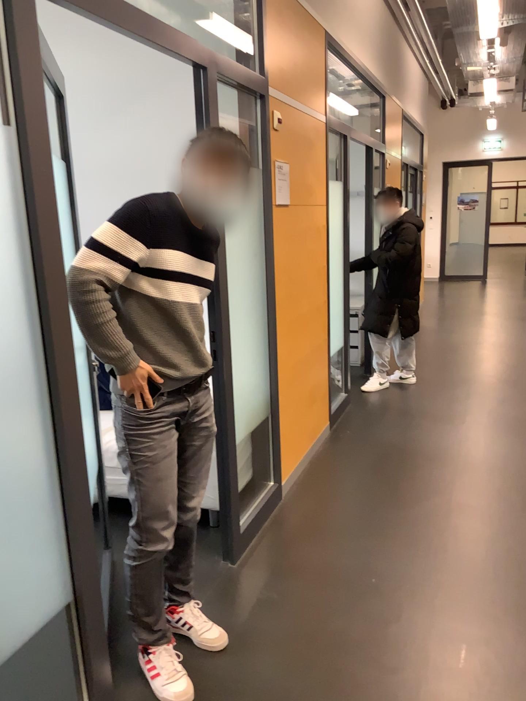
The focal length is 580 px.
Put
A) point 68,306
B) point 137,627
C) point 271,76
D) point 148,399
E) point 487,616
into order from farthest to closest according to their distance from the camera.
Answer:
point 271,76, point 487,616, point 137,627, point 148,399, point 68,306

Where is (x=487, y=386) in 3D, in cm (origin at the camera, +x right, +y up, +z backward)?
(192, -37, -495)

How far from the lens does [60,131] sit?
142 cm

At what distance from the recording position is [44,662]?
2.08 meters

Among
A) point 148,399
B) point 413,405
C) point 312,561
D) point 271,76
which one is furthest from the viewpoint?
point 413,405

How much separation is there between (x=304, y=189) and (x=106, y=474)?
193cm

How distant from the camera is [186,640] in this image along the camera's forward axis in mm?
2113

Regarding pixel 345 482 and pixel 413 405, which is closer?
pixel 345 482

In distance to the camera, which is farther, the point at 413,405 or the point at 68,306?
the point at 413,405

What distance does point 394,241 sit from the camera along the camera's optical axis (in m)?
4.82

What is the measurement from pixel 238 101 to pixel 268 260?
0.85 meters

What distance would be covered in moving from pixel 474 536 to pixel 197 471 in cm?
149

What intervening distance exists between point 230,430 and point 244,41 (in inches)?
83.9

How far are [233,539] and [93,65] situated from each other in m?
2.86

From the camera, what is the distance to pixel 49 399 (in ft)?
4.86

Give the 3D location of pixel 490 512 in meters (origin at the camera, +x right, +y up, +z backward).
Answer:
(1.16, -0.86, -2.94)

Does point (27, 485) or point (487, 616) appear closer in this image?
point (27, 485)

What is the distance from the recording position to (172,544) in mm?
2066

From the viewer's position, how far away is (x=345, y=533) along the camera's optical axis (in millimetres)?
2814

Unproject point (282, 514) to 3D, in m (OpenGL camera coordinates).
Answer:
(0.11, -0.90, -3.04)

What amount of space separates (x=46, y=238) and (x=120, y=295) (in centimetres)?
36

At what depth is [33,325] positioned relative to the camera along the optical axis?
144 cm

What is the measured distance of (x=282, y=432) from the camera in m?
3.29
